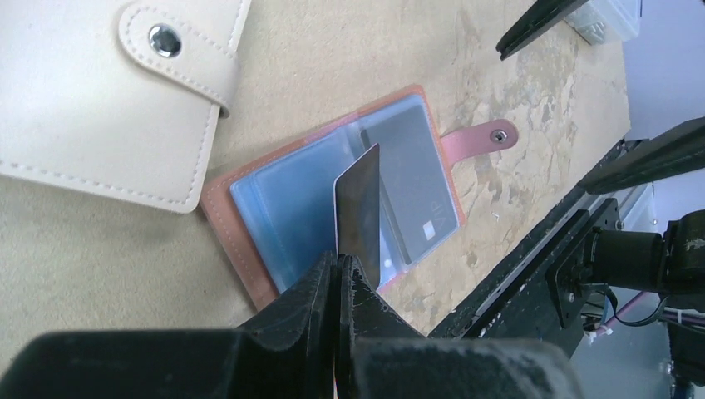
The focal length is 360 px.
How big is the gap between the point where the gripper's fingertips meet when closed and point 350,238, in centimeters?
1.1

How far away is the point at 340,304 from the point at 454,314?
20.5 centimetres

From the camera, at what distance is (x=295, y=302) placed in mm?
91

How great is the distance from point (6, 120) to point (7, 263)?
51mm

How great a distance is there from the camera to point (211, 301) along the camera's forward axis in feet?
0.52

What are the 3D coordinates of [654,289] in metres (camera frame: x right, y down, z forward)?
(0.295, 0.088, 0.352)

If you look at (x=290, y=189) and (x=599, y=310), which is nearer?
(x=290, y=189)

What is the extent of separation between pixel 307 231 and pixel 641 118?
640 millimetres

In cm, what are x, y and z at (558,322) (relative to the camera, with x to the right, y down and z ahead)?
(20.7, 12.5, 36.7)

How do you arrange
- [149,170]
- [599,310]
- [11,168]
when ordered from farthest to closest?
1. [599,310]
2. [149,170]
3. [11,168]

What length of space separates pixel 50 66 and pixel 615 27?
48.1 cm

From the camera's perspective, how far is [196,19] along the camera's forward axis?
0.409ft

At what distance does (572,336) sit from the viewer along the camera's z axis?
1.274ft

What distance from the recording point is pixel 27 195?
0.390 feet

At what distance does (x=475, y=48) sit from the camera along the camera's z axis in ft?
0.92

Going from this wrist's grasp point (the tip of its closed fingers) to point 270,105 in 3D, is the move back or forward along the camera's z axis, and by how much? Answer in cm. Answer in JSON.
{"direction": "forward", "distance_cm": 2.5}

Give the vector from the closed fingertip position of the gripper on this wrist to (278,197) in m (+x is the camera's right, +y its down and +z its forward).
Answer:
(-0.029, -0.026, 0.016)

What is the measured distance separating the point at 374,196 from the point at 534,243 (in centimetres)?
25.4

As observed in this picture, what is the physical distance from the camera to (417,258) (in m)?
0.22

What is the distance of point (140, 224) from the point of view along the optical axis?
140 mm

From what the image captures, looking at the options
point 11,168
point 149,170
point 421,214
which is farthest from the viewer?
point 421,214

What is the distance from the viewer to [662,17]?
503 mm

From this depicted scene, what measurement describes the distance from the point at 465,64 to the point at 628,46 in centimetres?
44.4

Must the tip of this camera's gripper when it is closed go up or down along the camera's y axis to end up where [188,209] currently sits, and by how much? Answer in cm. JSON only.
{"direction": "up", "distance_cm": 2.2}

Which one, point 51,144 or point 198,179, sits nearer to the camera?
point 51,144

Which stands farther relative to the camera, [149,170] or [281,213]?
[281,213]

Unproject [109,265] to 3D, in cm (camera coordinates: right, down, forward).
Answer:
(-9.3, 2.4, 13.3)
